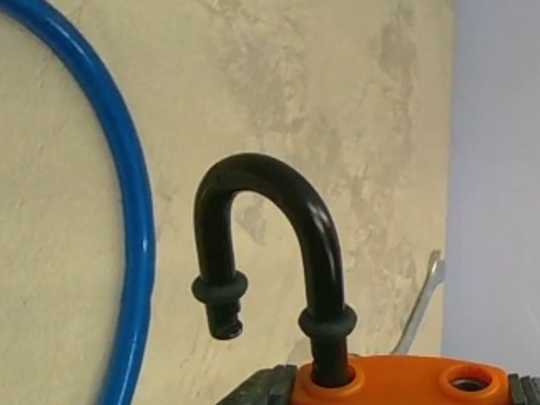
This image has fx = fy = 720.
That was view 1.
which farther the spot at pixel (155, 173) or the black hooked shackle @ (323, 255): The spot at pixel (155, 173)
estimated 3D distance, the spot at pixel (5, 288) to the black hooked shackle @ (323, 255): 0.204 m
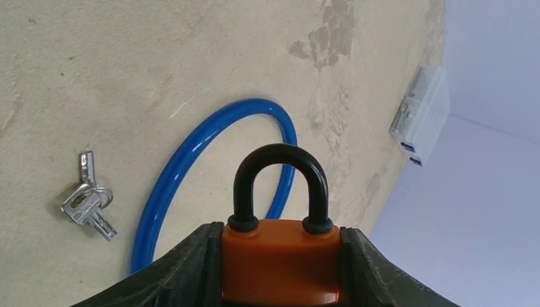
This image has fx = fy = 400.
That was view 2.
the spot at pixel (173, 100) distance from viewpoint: 0.246 m
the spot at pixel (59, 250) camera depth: 0.220 m
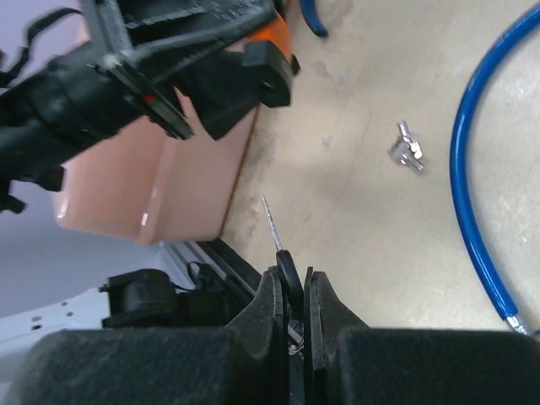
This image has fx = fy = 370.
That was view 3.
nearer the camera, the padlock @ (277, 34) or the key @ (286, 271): The key
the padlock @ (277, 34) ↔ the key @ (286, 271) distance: 0.142 m
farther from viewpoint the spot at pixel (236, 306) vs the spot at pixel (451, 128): The spot at pixel (236, 306)
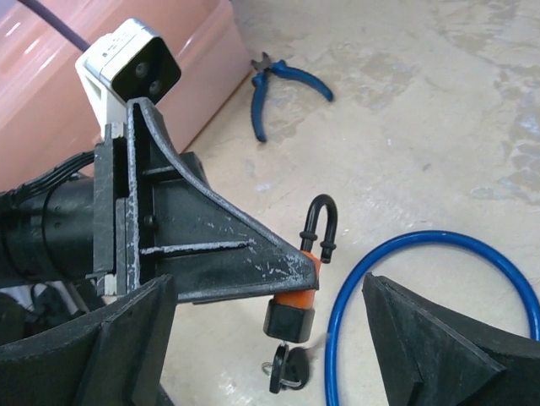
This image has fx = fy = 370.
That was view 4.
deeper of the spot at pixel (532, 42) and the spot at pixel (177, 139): The spot at pixel (177, 139)
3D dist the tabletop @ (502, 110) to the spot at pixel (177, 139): 0.401 m
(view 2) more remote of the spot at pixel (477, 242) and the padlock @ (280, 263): The spot at pixel (477, 242)
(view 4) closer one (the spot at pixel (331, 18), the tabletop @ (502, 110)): The tabletop @ (502, 110)
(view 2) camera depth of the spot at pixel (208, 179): 0.303 m
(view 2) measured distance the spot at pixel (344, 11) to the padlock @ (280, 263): 0.309 m
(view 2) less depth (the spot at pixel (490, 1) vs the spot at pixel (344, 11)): The spot at pixel (344, 11)
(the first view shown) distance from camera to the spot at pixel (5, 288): 0.297 m
